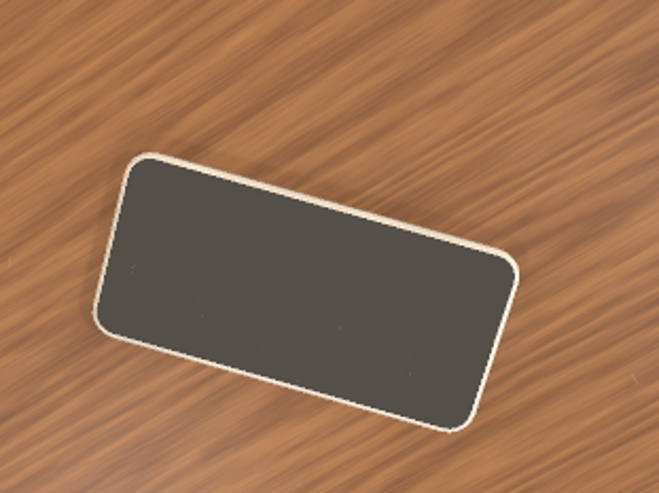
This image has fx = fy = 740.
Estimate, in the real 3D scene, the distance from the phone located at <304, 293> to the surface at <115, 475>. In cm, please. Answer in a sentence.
A straight line from the phone located at <304, 293> to the surface at <115, 475> would be 11.0 cm long.
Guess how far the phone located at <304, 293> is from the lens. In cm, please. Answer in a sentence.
The distance between the lens and the phone located at <304, 293> is 27.5 cm.
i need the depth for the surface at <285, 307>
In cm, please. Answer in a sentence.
From where the picture was taken, the surface at <285, 307> is about 27.6 cm away.
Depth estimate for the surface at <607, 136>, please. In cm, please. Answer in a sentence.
The surface at <607, 136> lies at roughly 27.1 cm from the camera.
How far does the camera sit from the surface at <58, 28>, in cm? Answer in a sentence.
Relative to the camera, the surface at <58, 28> sits at a depth of 27.0 cm.
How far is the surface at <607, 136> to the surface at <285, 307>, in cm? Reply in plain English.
Straight-line distance, the surface at <607, 136> to the surface at <285, 307>: 13.3 cm.
